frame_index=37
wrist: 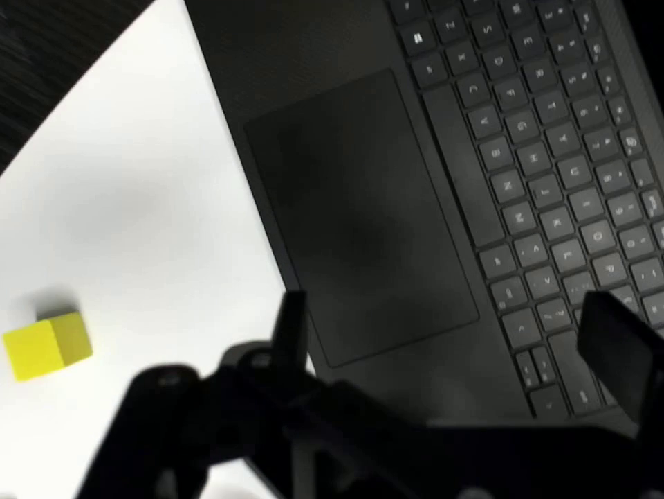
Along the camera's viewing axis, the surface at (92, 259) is 30.8cm out.
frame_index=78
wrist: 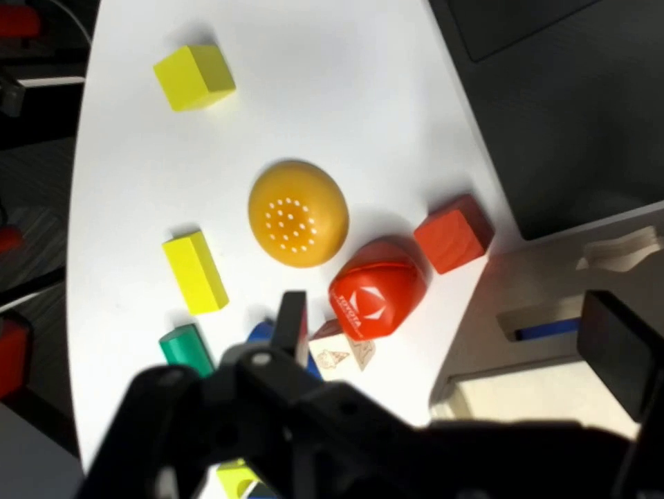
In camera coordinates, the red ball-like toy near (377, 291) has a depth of 26.8cm.
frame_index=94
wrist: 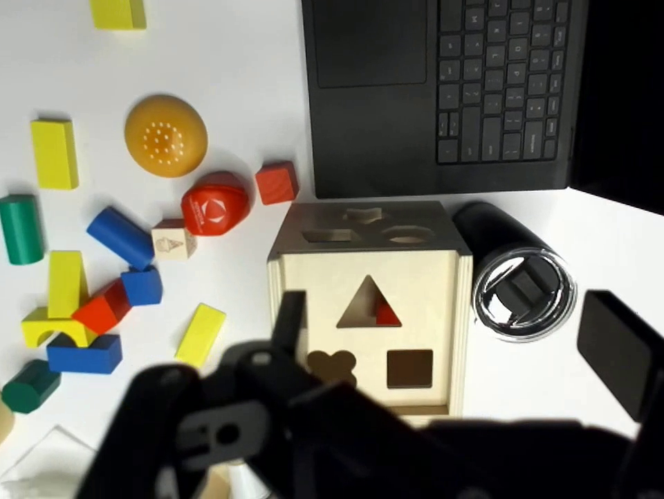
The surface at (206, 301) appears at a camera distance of 50.2cm.
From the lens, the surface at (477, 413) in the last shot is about 54.2cm away.
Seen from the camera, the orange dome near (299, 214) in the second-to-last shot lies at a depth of 30.3cm.
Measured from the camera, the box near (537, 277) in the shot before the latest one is 22.1cm away.
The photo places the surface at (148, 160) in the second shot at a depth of 36.3cm.
